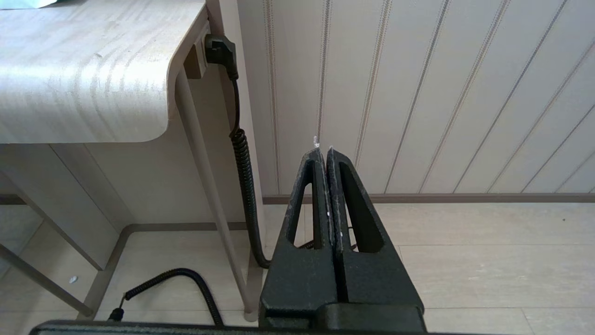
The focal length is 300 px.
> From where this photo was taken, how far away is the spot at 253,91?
about 31.1 in
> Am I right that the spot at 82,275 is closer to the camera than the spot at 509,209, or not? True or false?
true
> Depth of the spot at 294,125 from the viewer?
about 34.9 in
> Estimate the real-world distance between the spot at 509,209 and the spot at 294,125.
about 34.4 in
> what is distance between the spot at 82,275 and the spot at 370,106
about 40.8 in
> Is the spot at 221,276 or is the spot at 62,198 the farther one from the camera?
the spot at 221,276
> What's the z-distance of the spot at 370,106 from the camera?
about 33.0 in
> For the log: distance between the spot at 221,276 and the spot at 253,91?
about 22.5 in
